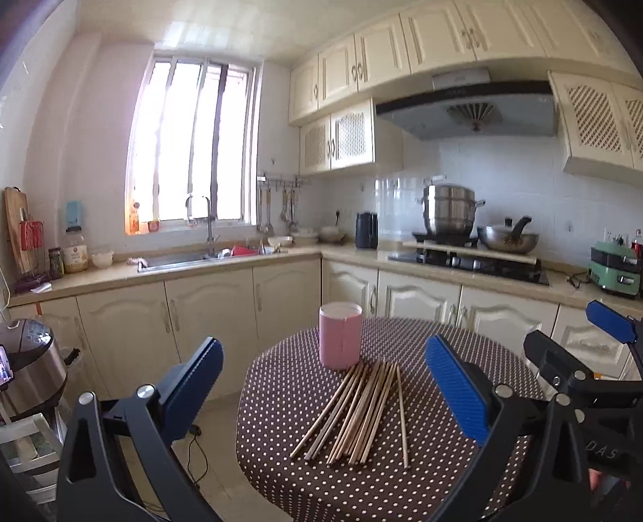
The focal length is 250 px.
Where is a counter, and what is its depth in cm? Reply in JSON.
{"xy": [193, 273], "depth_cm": 97.3}
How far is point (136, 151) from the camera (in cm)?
114.7
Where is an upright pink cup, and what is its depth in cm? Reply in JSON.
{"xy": [340, 335], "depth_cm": 43.8}
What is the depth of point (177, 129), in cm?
132.1
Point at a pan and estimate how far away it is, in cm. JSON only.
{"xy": [508, 238], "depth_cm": 79.6}
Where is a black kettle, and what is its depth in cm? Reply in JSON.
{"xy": [367, 229], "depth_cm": 150.9}
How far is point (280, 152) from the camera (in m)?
1.802
